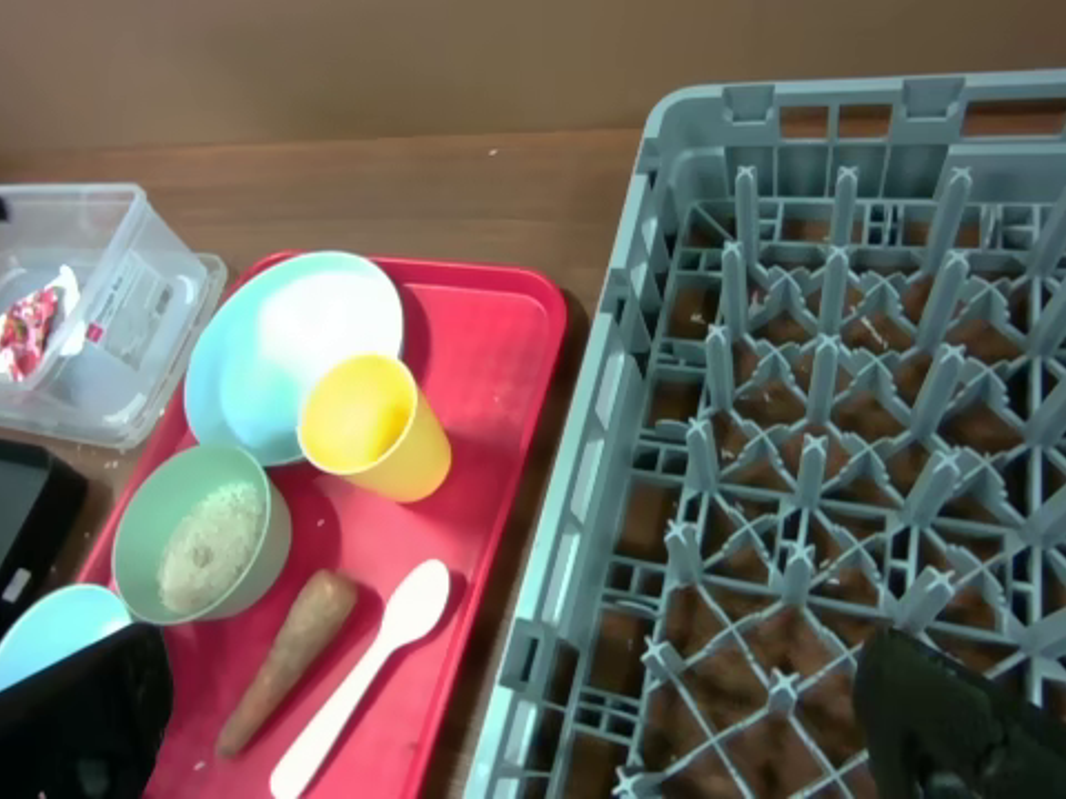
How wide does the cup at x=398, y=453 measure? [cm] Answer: 7.4
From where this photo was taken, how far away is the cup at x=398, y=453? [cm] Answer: 40.2
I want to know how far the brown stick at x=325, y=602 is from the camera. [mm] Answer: 424
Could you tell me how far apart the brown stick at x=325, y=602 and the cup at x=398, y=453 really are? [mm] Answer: 103
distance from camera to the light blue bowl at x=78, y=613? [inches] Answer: 18.5
